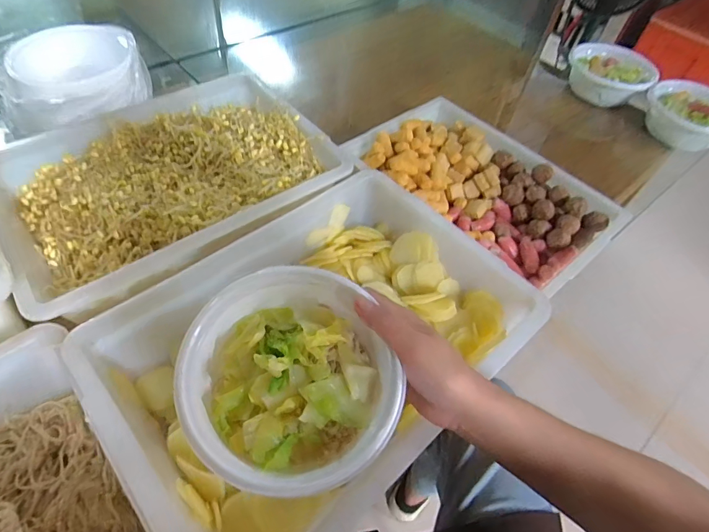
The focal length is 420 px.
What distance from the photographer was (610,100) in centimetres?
72.4

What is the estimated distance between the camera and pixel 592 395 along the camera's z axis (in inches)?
50.25

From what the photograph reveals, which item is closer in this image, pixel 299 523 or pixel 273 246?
pixel 299 523

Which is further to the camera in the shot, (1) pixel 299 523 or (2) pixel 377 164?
(2) pixel 377 164

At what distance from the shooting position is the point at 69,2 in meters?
0.694

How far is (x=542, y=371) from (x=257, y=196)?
116.6 cm

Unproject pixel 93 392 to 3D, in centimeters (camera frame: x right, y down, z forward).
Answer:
(-21.1, 10.2, 32.7)

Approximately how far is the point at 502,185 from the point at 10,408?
0.604 m

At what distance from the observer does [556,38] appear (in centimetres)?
126.9

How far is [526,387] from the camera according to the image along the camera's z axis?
1.366 meters

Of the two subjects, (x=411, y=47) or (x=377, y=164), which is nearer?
(x=377, y=164)

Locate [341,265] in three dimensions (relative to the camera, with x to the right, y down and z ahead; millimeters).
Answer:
(-16, -1, 504)

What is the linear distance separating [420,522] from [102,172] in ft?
3.167

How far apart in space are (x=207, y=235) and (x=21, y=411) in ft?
0.797

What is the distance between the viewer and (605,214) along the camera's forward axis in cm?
53.5

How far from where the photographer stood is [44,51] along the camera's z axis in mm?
549

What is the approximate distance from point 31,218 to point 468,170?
56.8 cm

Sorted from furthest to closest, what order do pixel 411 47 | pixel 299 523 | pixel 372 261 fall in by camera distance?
pixel 411 47 → pixel 372 261 → pixel 299 523

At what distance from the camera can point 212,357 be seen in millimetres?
327

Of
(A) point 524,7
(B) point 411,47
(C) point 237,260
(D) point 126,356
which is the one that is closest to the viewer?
(D) point 126,356

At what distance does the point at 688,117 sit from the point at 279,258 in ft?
2.063

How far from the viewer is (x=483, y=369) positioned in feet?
1.313

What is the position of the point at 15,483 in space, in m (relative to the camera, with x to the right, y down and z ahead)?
(-0.289, 0.185, 0.341)
